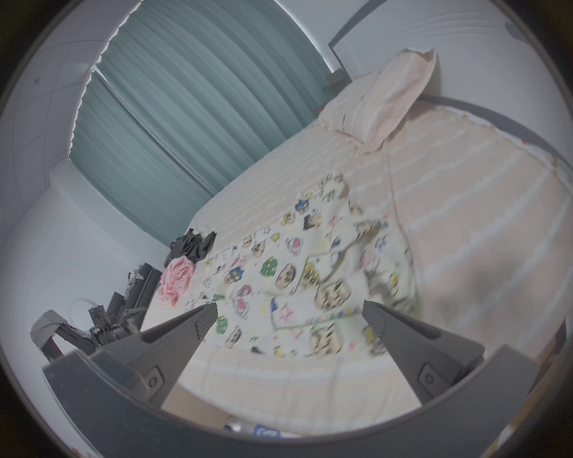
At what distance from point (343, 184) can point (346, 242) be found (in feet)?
0.56

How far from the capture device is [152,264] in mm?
1950

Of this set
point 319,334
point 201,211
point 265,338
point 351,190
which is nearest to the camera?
point 319,334

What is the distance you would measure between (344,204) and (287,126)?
1.40m

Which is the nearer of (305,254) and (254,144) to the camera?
(305,254)

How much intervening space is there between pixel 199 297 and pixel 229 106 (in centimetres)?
154.5

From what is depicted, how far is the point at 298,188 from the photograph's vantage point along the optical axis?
490 mm

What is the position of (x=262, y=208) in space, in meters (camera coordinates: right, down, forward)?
(-0.090, -0.075, 0.564)

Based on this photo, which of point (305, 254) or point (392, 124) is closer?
point (305, 254)

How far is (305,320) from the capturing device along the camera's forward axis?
0.19 meters

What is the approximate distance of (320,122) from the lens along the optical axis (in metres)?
0.79

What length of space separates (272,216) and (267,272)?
7.81 inches

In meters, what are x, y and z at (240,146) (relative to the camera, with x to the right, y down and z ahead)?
(-0.461, -0.832, 1.407)

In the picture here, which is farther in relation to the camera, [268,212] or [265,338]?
[268,212]

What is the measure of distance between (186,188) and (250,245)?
170.2 centimetres

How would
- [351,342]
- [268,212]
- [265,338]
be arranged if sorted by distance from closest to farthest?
[351,342], [265,338], [268,212]

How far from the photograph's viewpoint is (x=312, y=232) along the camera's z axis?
0.32m

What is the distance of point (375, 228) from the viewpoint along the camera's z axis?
0.734 ft

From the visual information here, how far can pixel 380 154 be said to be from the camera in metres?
0.35

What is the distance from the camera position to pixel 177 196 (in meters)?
1.68

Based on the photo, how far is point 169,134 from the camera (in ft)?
3.96

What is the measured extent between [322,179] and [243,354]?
469mm

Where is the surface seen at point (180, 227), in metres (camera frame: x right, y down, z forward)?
(-1.521, -0.028, 1.956)
